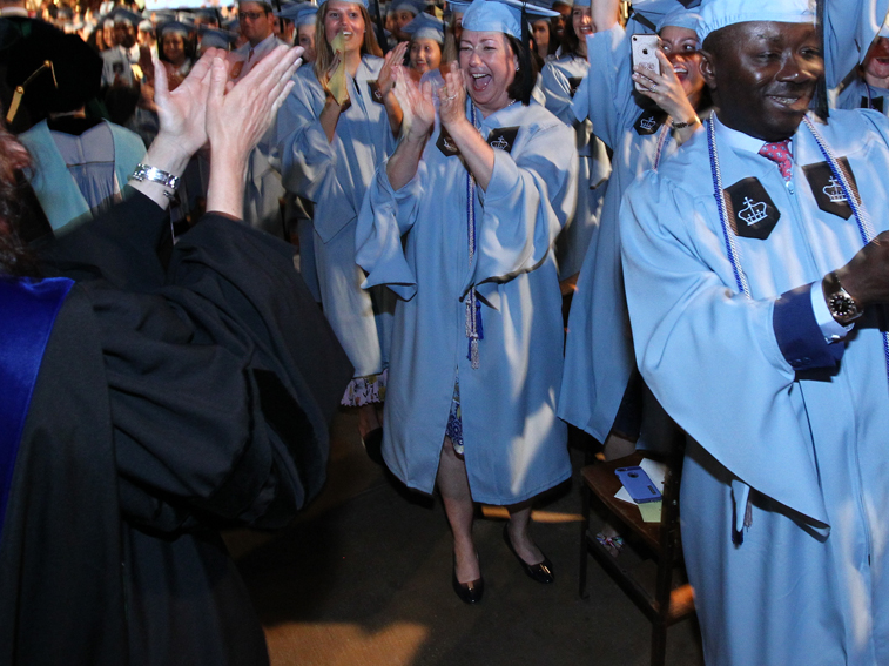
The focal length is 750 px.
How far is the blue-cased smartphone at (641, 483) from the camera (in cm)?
300.6
